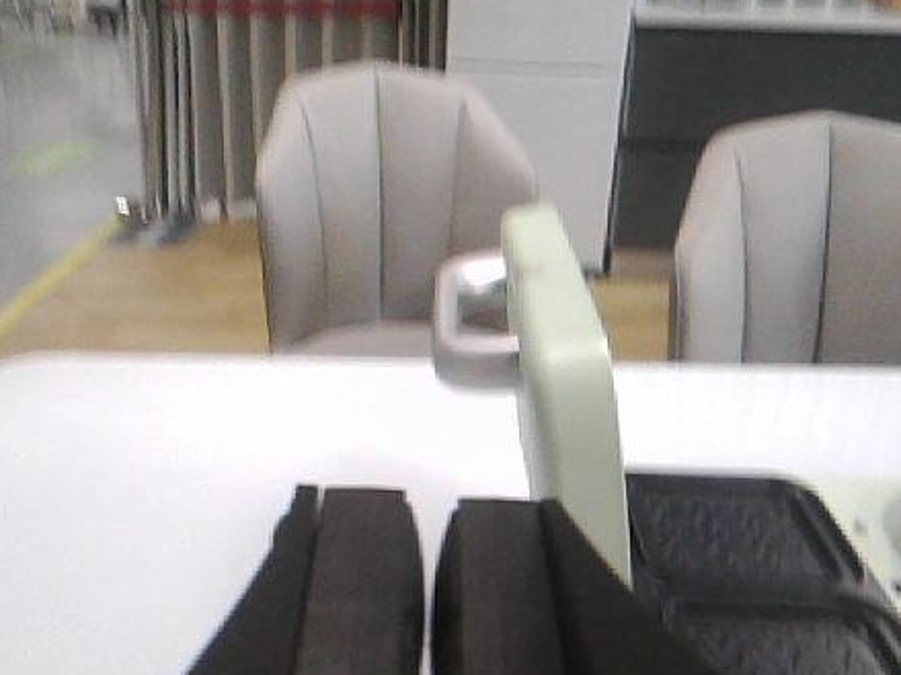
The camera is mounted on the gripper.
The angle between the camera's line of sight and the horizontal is 22 deg.
